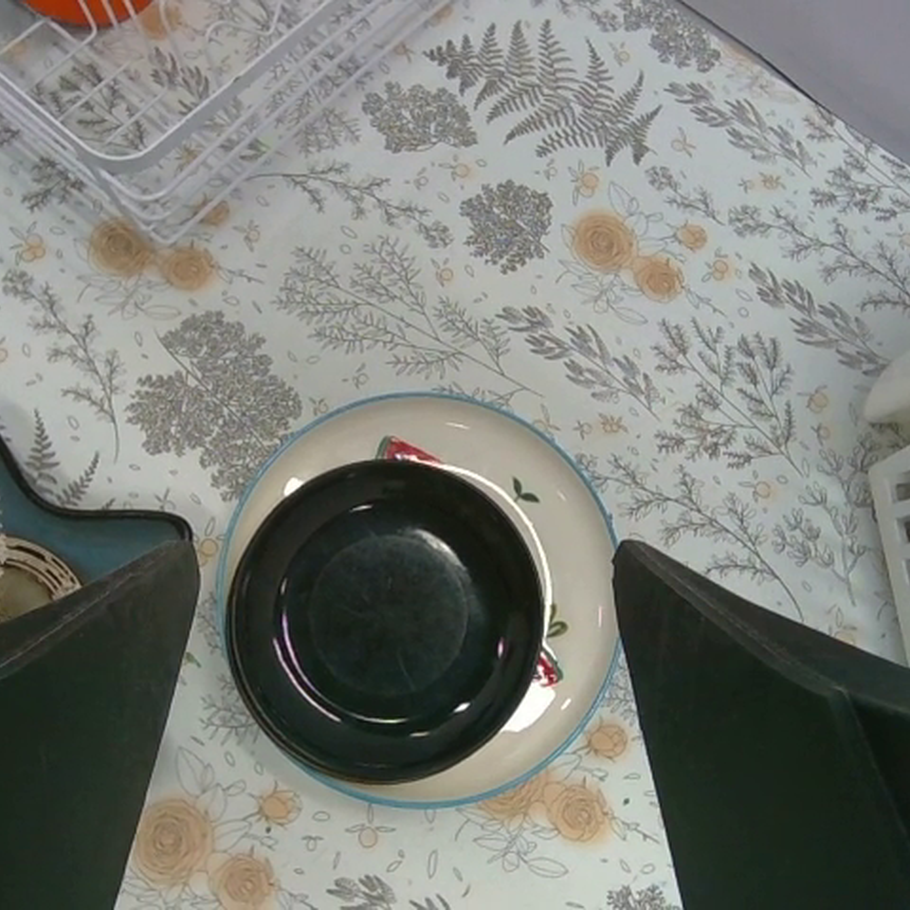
**To find the dish rack near x=158, y=109 in a copy of this photo rotated 180 degrees, should you look on the right or left?**
Right.

**A puck slides from the dish rack near x=158, y=109 horizontally toward the right border of the image. Will it go over the image's central vertical line?**
Yes.

